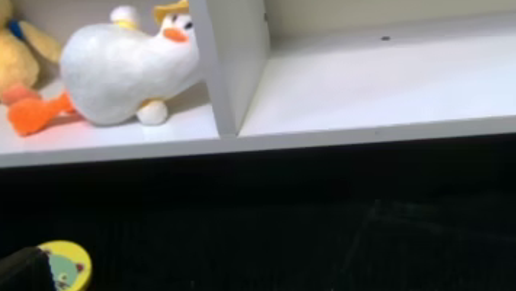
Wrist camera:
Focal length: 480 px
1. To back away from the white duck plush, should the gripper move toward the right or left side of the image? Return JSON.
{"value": "right"}
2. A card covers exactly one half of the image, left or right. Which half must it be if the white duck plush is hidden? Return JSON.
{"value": "left"}
